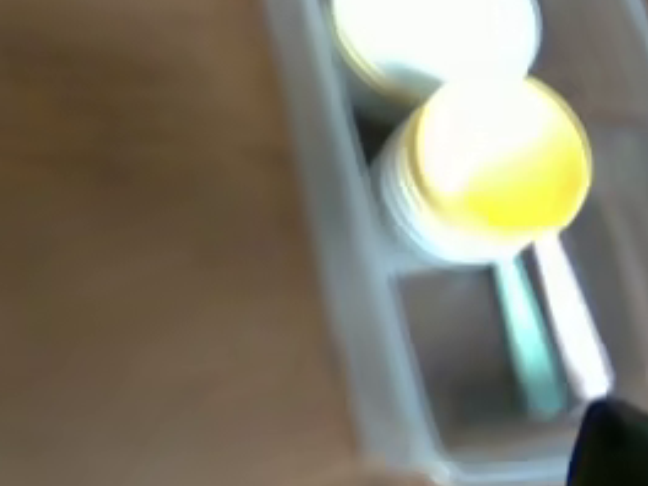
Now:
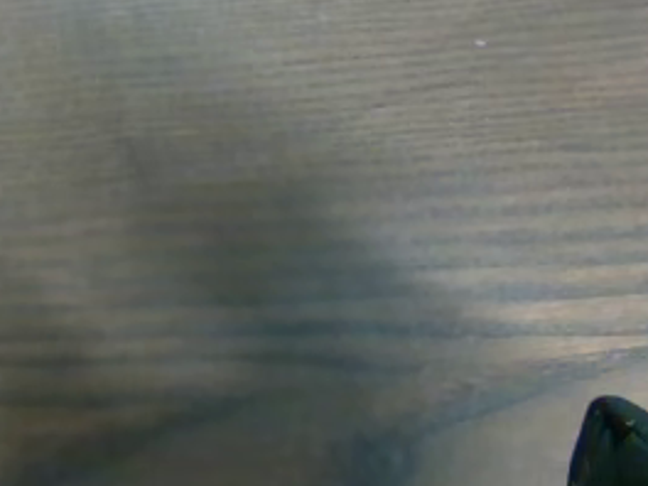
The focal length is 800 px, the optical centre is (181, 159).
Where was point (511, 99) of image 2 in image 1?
[117, 367]
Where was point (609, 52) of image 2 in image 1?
[177, 333]
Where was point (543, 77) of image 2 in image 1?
[137, 351]
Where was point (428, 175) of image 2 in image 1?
[62, 422]
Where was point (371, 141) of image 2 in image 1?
[31, 398]
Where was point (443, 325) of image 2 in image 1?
out of view
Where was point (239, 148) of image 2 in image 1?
out of view
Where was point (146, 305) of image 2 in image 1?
out of view
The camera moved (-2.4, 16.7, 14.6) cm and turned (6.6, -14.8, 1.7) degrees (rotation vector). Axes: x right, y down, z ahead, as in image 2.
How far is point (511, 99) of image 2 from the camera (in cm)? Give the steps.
In image 1: (117, 367)
Lens distortion: small
Without the rotation = (117, 367) rotated by (-6.6, 14.8, -1.7) degrees = (335, 472)
Parallax in y = 472 − 99 = 373 px
Pixels from centre = 472 − 159 = 313 px
Depth = (focal length × move down − pixels from centre × move ahead) ÷ parallax = (800 × 16.7 − 313 × 14.6) ÷ 373 = (13360 − 4569.8) ÷ 373 = 8790.2 ÷ 373 = 23.6 cm
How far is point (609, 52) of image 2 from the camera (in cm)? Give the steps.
In image 1: (177, 333)
Lens distortion: small
Without the rotation = (177, 333) rotated by (-6.6, 14.8, -1.7) degrees = (399, 438)
Parallax in y = 438 − 52 = 386 px
Pixels from centre = 438 − 159 = 279 px
Depth = (focal length × move down − pixels from centre × move ahead) ÷ parallax = (800 × 16.7 − 279 × 14.6) ÷ 386 = (13360 − 4073.4) ÷ 386 = 9286.6 ÷ 386 = 24.1 cm
